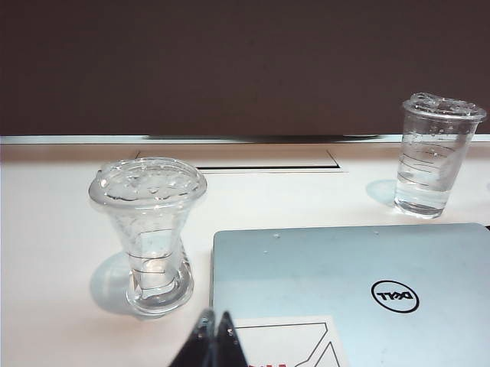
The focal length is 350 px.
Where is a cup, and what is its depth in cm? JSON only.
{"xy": [147, 195], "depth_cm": 26.6}
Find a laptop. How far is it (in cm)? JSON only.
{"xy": [403, 290], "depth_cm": 33.2}
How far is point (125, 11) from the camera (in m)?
0.620
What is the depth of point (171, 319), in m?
0.314
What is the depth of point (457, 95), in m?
0.731
